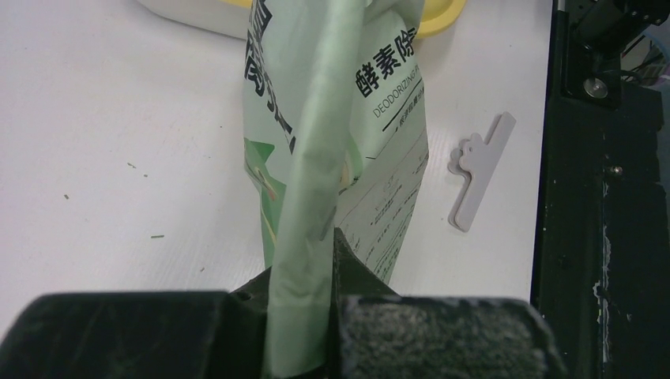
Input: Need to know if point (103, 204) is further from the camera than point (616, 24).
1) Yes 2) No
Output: 2
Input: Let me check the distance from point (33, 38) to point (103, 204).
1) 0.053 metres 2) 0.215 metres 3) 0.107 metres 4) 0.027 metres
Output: 2
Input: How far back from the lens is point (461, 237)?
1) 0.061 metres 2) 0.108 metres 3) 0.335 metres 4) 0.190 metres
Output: 3
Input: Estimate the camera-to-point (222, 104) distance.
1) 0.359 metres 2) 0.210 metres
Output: 1
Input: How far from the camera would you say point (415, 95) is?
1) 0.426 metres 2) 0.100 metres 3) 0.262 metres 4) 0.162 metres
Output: 4
